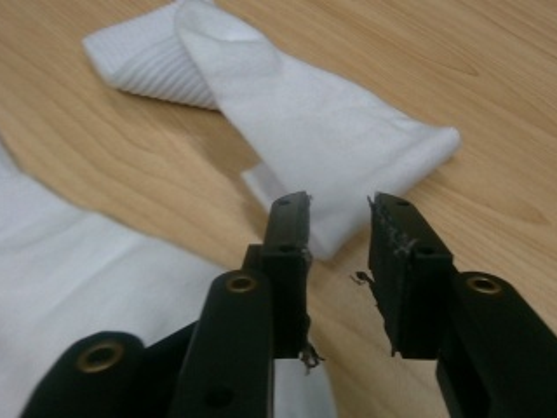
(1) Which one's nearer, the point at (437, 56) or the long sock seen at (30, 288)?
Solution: The long sock seen at (30, 288)
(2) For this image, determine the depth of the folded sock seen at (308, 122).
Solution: 16.1 centimetres
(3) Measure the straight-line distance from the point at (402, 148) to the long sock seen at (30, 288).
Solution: 15.6 centimetres
